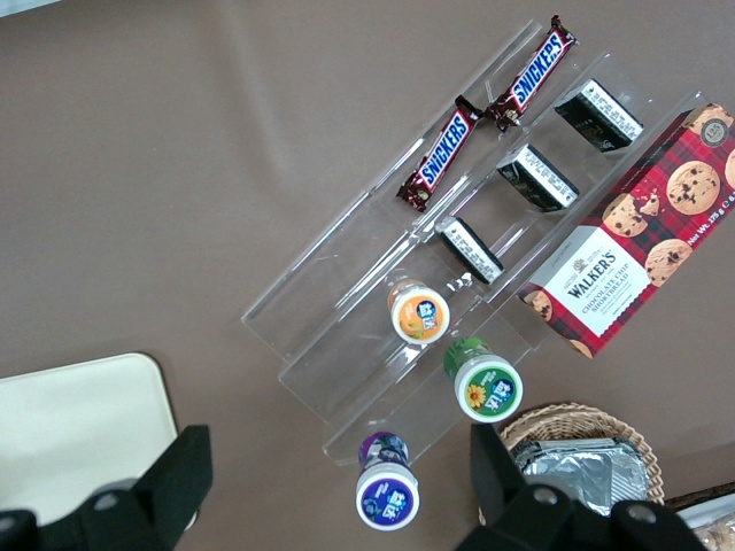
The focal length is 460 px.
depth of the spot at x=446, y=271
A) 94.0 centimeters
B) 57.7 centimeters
B
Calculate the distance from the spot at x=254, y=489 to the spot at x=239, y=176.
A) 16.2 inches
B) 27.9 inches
A
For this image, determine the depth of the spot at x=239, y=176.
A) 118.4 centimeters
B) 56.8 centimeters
B
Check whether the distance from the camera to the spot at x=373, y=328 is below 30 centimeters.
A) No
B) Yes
A
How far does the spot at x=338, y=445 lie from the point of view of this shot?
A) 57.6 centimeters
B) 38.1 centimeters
A
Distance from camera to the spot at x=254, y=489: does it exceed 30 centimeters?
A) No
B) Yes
B
